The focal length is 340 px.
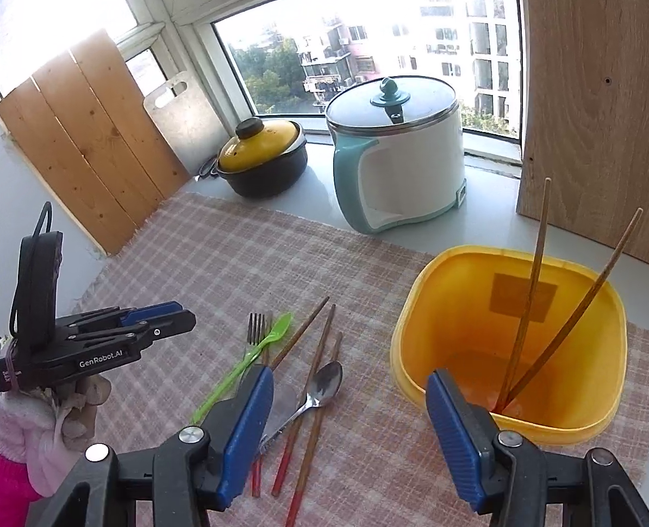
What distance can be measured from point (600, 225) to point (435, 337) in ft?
0.924

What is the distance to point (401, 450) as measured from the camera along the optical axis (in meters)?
0.261

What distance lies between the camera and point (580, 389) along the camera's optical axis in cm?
17.5

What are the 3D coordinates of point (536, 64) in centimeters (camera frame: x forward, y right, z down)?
(25.7, 22.0, -21.8)

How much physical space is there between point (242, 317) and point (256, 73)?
0.578 meters

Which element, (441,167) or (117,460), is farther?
(441,167)

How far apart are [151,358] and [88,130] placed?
474 mm

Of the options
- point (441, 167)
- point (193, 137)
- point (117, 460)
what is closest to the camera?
point (117, 460)

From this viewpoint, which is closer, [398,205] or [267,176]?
[398,205]

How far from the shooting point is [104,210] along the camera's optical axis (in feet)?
1.965

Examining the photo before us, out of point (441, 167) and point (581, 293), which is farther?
point (441, 167)

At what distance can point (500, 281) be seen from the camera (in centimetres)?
22.0

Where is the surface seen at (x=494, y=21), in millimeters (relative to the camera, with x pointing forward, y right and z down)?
(328, 226, -342)

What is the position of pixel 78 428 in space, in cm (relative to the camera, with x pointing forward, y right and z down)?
(18.9, -20.0, 12.7)

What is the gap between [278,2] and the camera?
1.607 ft

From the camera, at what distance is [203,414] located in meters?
0.343

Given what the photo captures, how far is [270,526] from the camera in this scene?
244mm

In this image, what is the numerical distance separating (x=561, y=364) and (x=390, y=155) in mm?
271

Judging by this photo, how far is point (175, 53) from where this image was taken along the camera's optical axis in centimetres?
61.0

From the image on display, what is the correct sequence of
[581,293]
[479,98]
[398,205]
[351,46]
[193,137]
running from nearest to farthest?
[581,293], [398,205], [479,98], [351,46], [193,137]

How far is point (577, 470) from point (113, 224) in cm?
78.9

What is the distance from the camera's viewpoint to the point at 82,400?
194mm

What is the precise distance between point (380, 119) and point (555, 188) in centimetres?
23.0
